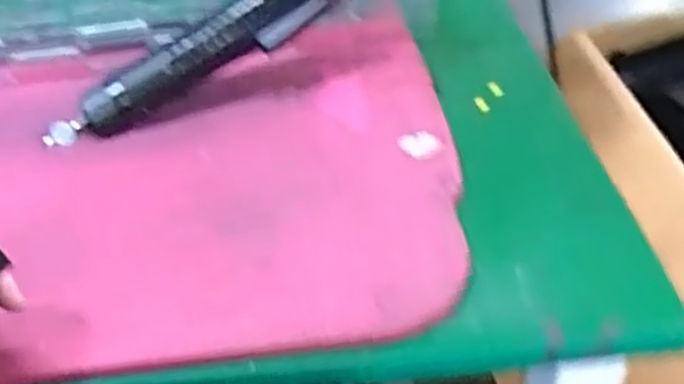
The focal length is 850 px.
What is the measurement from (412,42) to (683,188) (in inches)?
14.20

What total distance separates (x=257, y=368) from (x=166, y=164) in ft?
0.515

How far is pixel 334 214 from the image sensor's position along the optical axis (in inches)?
19.19

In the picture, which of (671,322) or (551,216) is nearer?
(671,322)

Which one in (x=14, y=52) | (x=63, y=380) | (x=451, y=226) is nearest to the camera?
(x=63, y=380)

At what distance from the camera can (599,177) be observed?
0.506m

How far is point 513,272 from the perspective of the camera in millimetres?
459

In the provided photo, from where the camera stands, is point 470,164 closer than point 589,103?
Yes

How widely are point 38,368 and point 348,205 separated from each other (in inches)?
7.54

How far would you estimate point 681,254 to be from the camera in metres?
0.833

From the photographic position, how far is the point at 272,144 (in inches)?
20.97

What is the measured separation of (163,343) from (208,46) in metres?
0.211

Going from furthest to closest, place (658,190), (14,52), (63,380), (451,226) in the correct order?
(658,190), (14,52), (451,226), (63,380)

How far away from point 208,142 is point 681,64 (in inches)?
29.34

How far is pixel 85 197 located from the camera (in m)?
0.501

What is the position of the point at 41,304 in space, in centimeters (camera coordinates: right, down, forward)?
(-15.6, 5.8, 42.9)

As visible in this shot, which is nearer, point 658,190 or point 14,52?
point 14,52

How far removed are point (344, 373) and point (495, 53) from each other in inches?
11.48

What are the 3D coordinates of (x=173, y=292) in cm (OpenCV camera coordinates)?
(-8.8, 5.2, 44.0)

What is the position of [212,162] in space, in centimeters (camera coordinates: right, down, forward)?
(-8.0, -1.8, 51.7)

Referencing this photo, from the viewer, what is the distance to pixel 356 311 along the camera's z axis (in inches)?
17.12

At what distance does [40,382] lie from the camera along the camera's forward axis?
1.339ft

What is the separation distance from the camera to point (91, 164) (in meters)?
0.526
